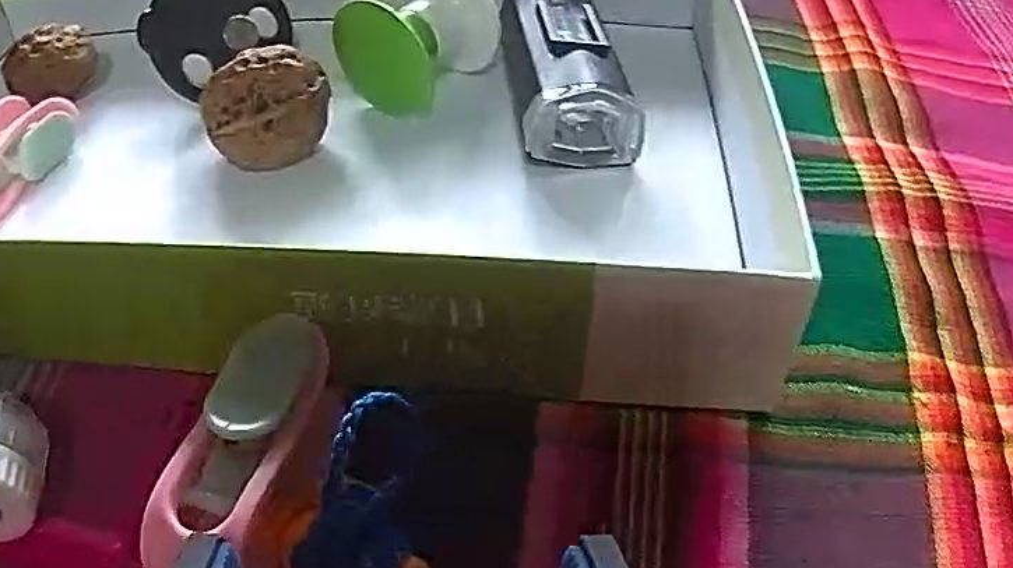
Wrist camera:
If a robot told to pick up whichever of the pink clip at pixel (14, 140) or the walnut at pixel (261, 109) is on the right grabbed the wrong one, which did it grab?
The pink clip
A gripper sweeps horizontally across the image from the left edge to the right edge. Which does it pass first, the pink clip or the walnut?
The pink clip
